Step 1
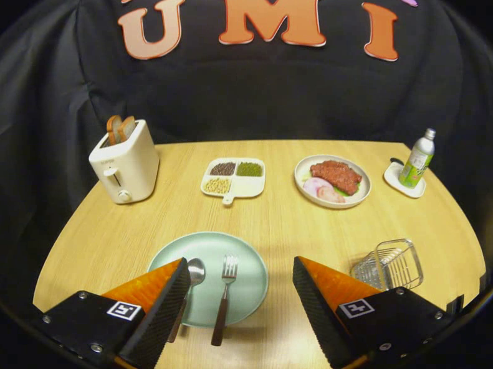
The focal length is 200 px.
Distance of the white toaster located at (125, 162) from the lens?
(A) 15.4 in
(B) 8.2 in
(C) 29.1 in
A
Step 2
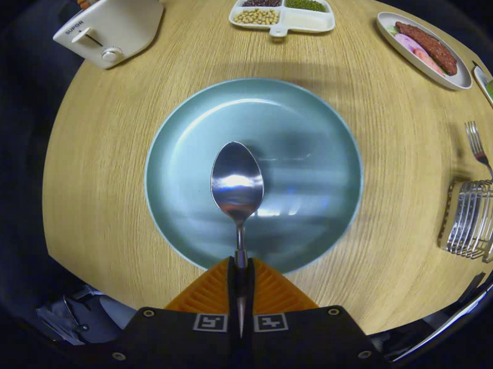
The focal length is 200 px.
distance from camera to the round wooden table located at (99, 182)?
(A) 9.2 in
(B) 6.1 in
A
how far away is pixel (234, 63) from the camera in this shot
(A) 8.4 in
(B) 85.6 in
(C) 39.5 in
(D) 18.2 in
A
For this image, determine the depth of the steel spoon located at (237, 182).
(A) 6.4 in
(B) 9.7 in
A
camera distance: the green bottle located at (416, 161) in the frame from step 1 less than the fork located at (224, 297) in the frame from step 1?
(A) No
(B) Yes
A
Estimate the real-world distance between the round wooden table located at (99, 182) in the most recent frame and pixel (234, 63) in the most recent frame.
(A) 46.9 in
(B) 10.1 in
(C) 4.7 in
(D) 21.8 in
B
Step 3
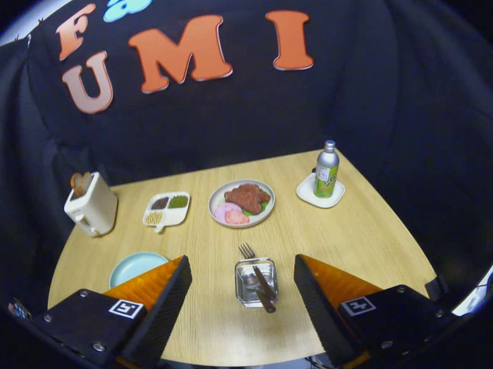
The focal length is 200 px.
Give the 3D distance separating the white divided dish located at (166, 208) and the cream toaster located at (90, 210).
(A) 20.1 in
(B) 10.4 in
B
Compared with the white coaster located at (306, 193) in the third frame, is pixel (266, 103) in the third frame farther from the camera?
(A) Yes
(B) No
A
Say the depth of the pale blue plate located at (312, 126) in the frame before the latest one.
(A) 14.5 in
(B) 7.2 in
B
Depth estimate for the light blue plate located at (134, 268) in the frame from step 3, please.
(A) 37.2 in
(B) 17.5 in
B
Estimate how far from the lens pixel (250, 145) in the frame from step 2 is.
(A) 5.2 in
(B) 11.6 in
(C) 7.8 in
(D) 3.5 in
C
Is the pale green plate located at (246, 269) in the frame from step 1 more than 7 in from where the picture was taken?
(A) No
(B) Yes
B
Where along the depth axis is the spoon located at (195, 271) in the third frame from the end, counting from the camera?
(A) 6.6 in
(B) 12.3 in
B
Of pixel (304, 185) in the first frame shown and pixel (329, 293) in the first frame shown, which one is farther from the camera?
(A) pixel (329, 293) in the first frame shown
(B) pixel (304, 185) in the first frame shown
B
